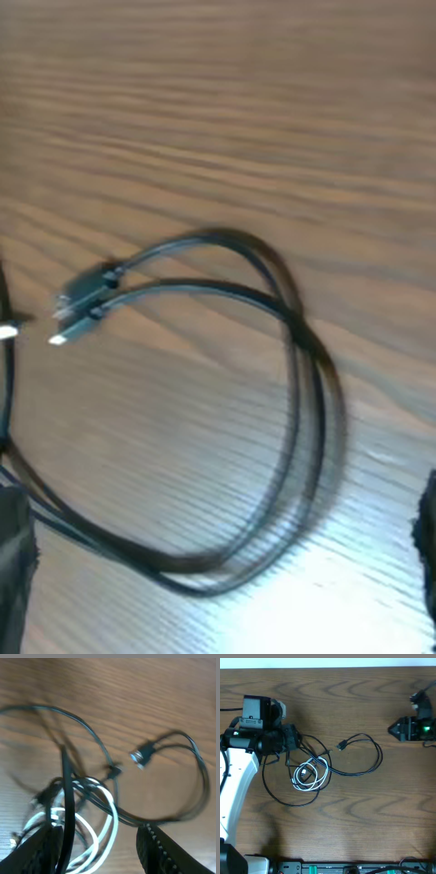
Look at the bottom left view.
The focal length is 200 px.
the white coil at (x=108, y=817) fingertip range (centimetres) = 20
